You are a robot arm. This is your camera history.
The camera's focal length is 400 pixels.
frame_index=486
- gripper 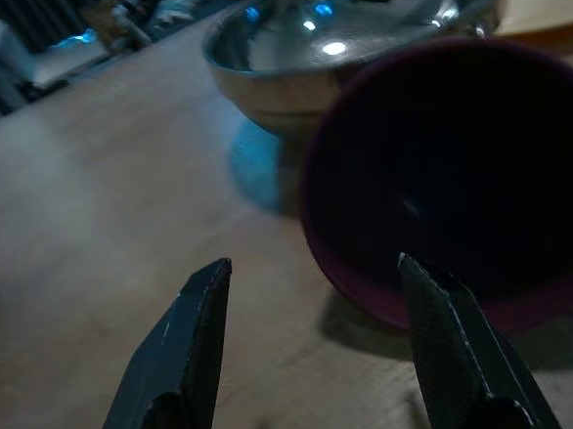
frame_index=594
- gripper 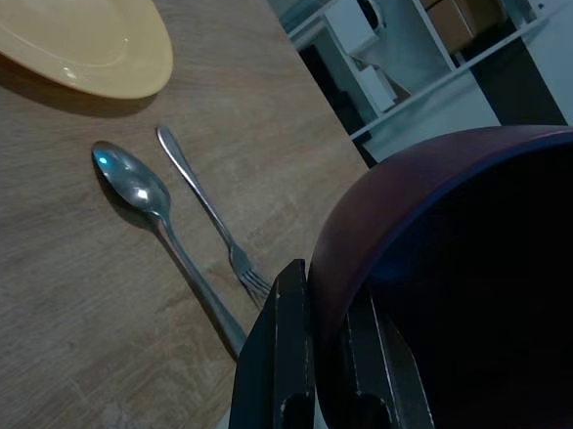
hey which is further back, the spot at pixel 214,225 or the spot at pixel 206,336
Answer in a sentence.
Measured from the camera, the farther of the spot at pixel 214,225 and the spot at pixel 206,336 is the spot at pixel 214,225.
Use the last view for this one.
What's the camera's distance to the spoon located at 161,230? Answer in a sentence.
As far as I can tell, the spoon located at 161,230 is 26.4 cm from the camera.
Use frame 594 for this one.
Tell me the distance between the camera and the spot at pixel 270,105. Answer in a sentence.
The distance from the camera to the spot at pixel 270,105 comes out to 50.8 cm.
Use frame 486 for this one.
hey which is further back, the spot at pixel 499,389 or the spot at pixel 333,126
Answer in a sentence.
Depth comparison of the spot at pixel 499,389 and the spot at pixel 333,126: the farther is the spot at pixel 333,126.
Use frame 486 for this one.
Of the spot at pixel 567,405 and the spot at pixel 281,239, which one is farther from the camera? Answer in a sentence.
Of the two, the spot at pixel 281,239 and the spot at pixel 567,405, the farther is the spot at pixel 281,239.
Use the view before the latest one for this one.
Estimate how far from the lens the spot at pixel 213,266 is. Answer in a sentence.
The distance from the camera to the spot at pixel 213,266 comes out to 10.2 cm.
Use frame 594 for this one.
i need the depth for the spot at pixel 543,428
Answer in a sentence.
The range from the camera to the spot at pixel 543,428 is 9.8 cm.
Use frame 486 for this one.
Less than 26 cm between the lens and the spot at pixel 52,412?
Yes.
